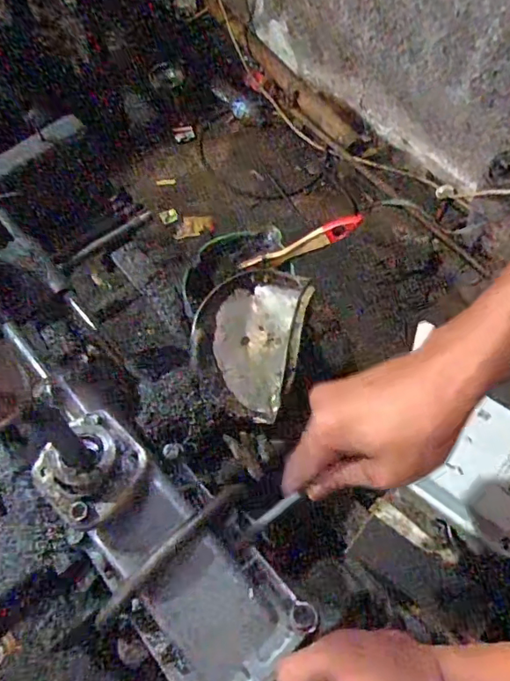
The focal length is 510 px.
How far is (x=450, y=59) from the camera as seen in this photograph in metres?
1.239

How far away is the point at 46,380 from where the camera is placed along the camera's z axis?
45.6 centimetres

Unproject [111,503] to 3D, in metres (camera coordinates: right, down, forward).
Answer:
(-0.086, 0.097, 0.304)

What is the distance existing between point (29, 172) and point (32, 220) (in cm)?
5.6

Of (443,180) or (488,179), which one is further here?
(443,180)

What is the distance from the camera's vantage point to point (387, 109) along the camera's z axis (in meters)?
1.456

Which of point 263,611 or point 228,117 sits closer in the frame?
point 263,611

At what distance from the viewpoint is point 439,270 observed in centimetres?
134.8

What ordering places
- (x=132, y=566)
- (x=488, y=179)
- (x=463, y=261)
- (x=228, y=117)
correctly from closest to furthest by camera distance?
(x=132, y=566) → (x=488, y=179) → (x=463, y=261) → (x=228, y=117)

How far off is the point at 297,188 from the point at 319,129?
191mm

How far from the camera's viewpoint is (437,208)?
1.335 metres

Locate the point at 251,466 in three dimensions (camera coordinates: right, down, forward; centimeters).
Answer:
(-0.4, 11.4, 46.1)

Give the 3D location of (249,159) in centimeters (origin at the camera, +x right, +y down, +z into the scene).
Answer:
(-1.8, -57.5, 162.5)

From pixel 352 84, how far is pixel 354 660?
5.109 ft

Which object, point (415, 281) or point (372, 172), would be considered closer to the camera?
point (415, 281)

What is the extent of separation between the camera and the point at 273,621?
319 millimetres

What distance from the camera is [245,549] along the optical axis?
33.5 cm

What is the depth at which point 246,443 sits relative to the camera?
46.6 centimetres

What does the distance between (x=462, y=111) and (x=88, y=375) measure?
4.067 feet

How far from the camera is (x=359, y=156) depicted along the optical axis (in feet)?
5.168

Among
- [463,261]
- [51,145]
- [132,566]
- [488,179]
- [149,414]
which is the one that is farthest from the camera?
[463,261]

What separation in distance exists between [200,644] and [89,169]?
569mm

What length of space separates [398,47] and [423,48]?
0.264 feet
